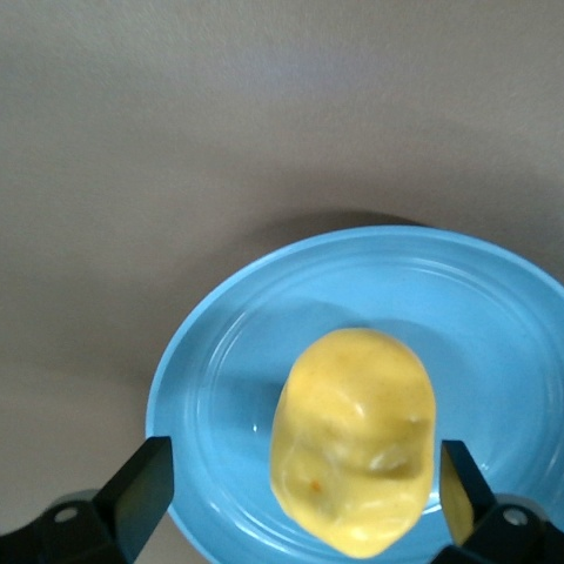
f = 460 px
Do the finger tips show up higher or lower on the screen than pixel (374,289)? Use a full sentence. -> In the picture, the finger tips appear lower than pixel (374,289).
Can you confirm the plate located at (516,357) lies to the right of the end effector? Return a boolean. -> true
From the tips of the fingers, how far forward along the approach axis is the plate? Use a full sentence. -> Along the tool axis, the plate sits beyond the tool tip by 2.6 cm.
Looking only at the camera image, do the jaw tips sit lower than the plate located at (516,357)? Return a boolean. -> True.
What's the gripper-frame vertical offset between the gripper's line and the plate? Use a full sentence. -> To bring the jaws onto the plate vertically in the wrist view, the gripper should travel 2.6 cm up.
